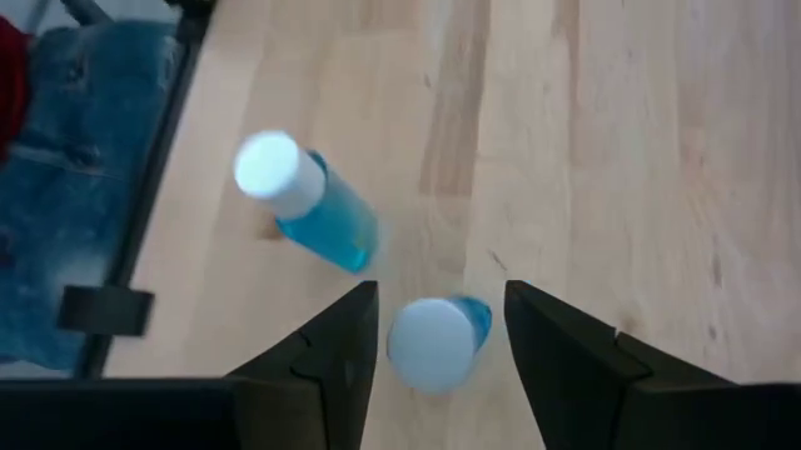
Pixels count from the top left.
<question>how far do the fingers have to go forward to get to the white cap at pixel (279, 175)</question>
<answer>2.7 centimetres.</answer>
<question>Lateral offset direction of the white cap at pixel (279, 175) relative to the TCP: left or right?
Options: left | right</question>
<answer>left</answer>
<question>Per the end effector's camera, does it need to go up or down to point at the white cap at pixel (279, 175)?
Options: up | down</question>
<answer>up</answer>
